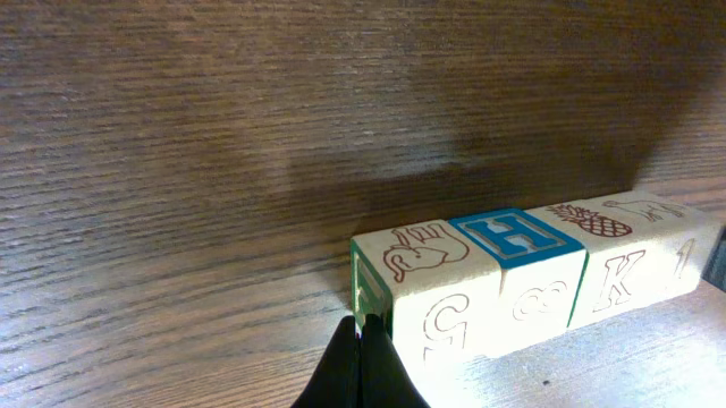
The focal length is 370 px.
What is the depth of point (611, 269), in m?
0.11
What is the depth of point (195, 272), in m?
0.10
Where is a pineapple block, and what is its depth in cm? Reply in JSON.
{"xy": [647, 237], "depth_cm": 11.0}
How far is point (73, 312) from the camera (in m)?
0.09
